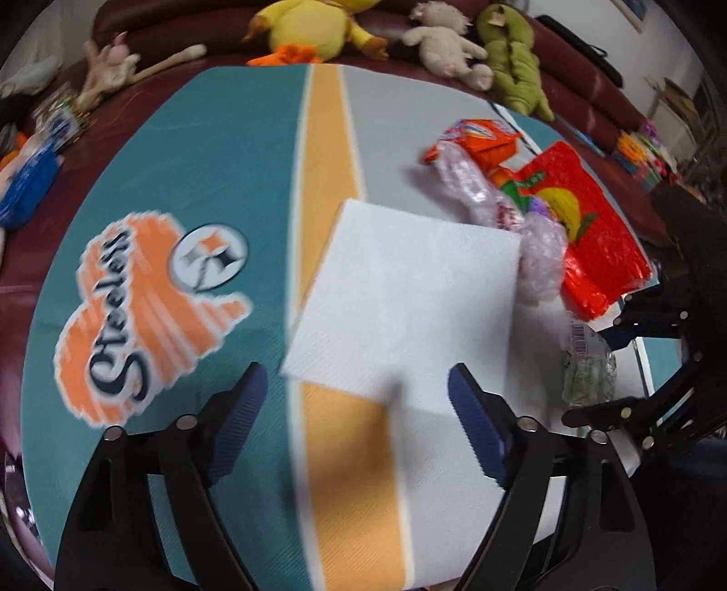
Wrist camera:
Okay, how far behind the point at (481, 412) does the point at (550, 258) sit (millimetres)?
=> 96 millimetres.
Work out how far the point at (331, 192) is from the point at (385, 358). Report lengths in millimetres.
=> 139 millimetres.
Which is further off, the point at (277, 461) or the point at (469, 322)?
=> The point at (469, 322).
Depth of the point at (331, 192) from the viewer (millimetres)?
=> 215 millimetres.
Depth to the point at (385, 358), please. Report lengths in millimetres.
=> 158 millimetres.
If I'm looking through this camera, how far away is the point at (312, 369) (millimetres)?
=> 150 millimetres.
Give me the direct distance from the point at (312, 369) to the point at (469, 322). Report lengths in millimetres.
=> 107 millimetres.
